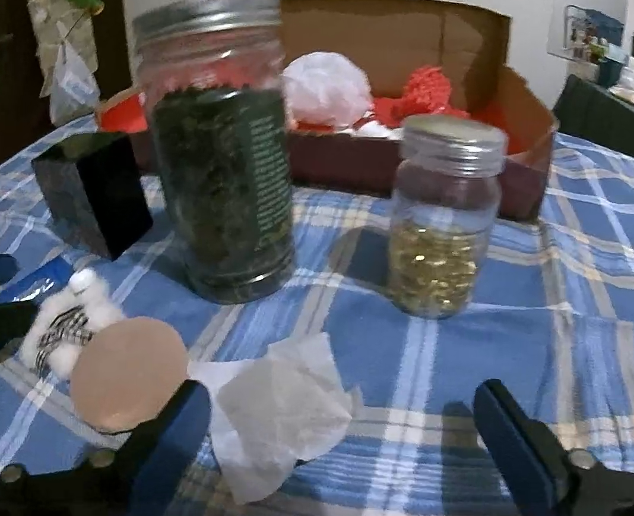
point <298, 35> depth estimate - 16 in.
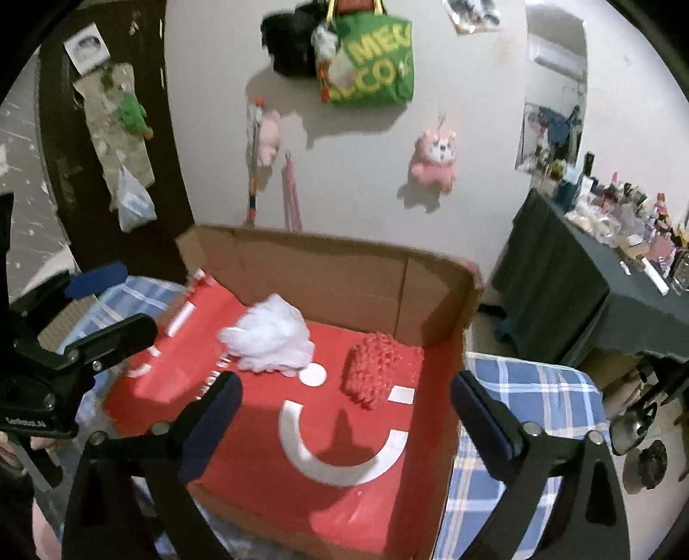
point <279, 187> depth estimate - 47 in.
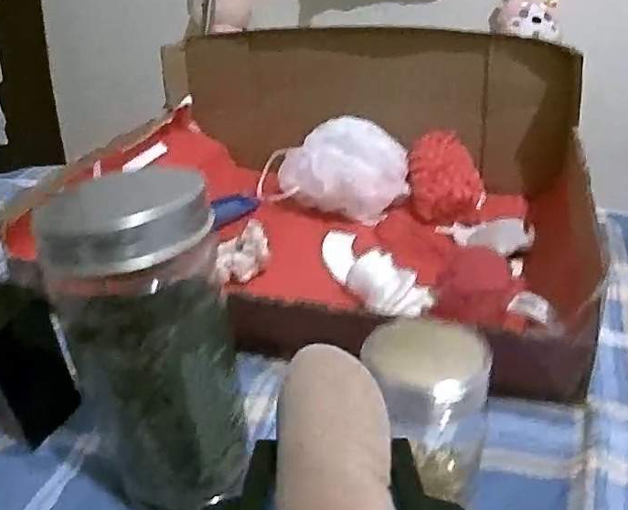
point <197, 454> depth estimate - 7 in.
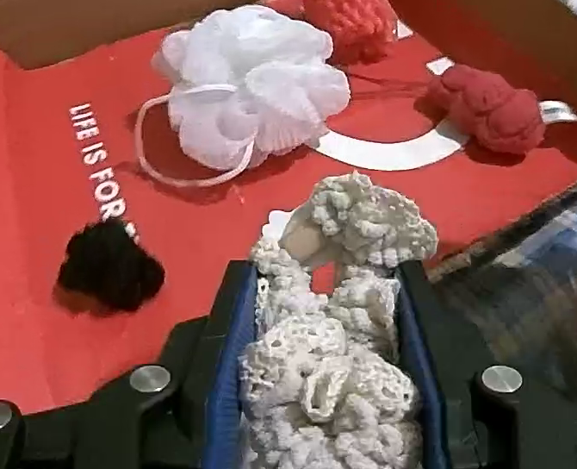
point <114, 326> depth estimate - 9 in.
